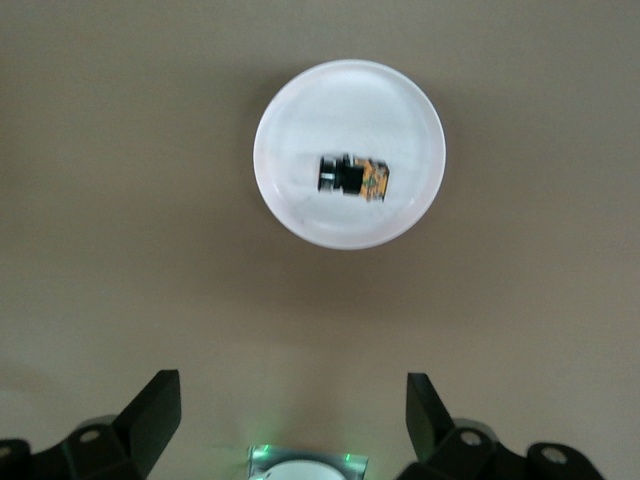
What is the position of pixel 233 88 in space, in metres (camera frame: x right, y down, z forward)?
(-0.084, -0.144, 0.363)

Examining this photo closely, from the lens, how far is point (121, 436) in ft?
0.37

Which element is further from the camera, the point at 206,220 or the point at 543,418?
the point at 543,418

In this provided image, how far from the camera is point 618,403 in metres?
0.53

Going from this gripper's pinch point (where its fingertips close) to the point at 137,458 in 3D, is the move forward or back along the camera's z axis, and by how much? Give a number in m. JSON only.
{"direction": "back", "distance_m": 0.048}

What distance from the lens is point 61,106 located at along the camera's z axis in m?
0.38

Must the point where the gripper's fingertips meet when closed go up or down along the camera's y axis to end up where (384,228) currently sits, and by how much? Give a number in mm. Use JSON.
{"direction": "up", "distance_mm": 74}

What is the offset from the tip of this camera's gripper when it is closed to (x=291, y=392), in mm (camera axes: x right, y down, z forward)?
(-33, 154, 383)

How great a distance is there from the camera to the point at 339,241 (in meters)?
0.42

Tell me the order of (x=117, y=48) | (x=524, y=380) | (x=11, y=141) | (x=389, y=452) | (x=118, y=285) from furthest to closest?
1. (x=389, y=452)
2. (x=524, y=380)
3. (x=118, y=285)
4. (x=11, y=141)
5. (x=117, y=48)

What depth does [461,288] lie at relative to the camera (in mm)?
454

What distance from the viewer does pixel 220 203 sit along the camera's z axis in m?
0.42

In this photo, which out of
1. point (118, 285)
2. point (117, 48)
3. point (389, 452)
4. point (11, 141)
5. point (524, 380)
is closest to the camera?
point (117, 48)

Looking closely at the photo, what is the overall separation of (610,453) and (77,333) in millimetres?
780

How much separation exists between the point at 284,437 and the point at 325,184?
1.385 feet

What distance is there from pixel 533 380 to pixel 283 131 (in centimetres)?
45.7

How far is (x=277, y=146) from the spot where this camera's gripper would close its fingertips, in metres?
0.27

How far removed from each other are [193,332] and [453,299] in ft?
1.09

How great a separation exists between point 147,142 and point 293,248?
187mm

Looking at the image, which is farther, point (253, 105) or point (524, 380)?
point (524, 380)

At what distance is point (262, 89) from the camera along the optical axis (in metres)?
0.36

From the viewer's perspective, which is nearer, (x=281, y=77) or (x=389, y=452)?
(x=281, y=77)

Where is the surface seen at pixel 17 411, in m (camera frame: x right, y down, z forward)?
(-0.471, 0.262, 0.593)

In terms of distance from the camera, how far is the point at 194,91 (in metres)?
0.36

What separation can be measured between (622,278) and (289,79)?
1.405 feet

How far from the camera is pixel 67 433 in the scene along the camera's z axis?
612mm

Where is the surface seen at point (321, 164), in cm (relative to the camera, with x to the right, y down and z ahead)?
(-0.1, -7.4, 37.3)
